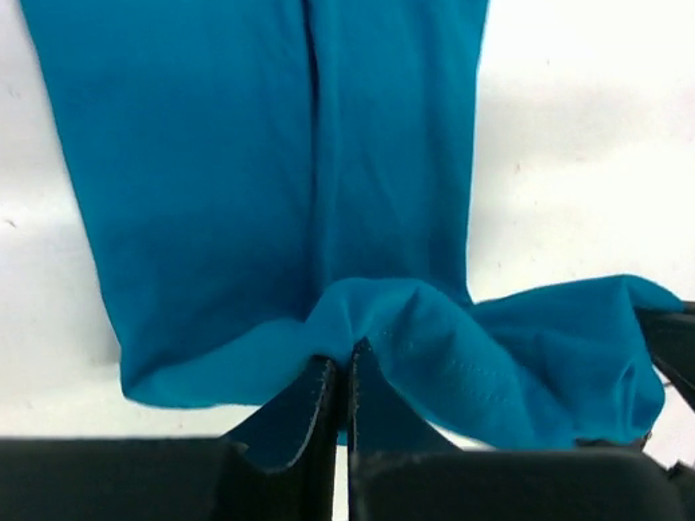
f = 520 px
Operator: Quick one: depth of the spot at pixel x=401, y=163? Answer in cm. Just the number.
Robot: 27.7
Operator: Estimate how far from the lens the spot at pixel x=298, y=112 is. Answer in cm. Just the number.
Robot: 24.0
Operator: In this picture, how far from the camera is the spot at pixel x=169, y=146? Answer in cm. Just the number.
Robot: 21.9
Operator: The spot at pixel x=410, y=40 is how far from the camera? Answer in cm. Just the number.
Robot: 25.4
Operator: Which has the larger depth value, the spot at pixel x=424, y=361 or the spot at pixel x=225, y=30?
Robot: spot at pixel x=225, y=30
